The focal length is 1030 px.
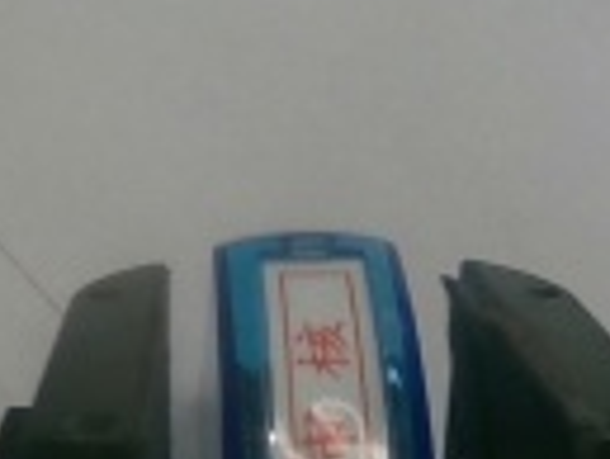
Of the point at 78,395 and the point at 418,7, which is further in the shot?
the point at 418,7

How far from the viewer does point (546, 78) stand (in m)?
0.187

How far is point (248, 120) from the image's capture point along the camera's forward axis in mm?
177

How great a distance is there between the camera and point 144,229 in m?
0.166

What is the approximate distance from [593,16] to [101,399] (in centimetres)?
14.4

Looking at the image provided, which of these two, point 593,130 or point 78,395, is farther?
point 593,130

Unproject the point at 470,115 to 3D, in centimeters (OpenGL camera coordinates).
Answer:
(2.8, 1.9, -18.1)

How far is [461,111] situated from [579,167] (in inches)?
0.87

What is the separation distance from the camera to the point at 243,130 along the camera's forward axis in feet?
0.579

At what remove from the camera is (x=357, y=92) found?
0.182m

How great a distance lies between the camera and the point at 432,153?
0.581 ft

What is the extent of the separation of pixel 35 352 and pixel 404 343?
0.268ft

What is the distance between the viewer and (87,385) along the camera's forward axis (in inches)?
3.13

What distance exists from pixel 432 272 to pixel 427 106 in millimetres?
32

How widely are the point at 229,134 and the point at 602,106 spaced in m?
0.065

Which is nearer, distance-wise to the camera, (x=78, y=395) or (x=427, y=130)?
(x=78, y=395)

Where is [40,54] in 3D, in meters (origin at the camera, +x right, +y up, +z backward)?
(-0.047, 0.031, -0.181)

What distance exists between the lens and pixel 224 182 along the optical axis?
0.171m

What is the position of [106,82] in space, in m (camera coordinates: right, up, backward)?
(-0.035, 0.025, -0.179)

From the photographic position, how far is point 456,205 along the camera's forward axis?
0.566ft
